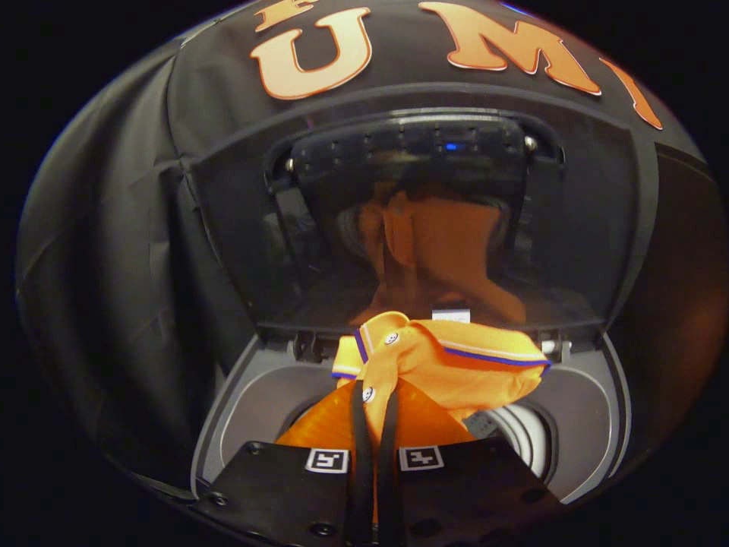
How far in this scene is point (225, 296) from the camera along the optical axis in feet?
2.21

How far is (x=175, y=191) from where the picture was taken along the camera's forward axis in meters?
0.47

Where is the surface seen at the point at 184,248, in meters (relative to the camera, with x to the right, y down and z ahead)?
(-0.480, -0.083, 0.534)

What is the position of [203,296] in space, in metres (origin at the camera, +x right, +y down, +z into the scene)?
(-0.477, 0.072, 0.623)

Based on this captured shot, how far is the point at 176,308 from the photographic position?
530mm

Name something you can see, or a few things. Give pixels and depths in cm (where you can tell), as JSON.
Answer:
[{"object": "lid", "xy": [246, 228]}, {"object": "washing machine", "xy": [262, 396], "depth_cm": 20.4}, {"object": "drum", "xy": [528, 430]}]

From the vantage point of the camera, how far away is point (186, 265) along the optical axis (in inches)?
21.85

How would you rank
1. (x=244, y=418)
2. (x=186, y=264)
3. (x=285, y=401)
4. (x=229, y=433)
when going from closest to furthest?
(x=229, y=433), (x=244, y=418), (x=285, y=401), (x=186, y=264)

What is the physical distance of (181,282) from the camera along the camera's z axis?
0.55 m

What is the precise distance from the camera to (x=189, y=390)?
543 millimetres

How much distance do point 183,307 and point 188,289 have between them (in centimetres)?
6.1

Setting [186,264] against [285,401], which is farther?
[186,264]

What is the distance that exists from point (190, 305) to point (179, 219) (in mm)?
281

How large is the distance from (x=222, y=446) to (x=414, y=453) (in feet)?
0.64

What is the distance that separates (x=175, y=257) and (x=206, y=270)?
11.0 cm

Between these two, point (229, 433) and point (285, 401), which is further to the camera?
point (285, 401)

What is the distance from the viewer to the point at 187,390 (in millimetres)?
538

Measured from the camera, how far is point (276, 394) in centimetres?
21.6
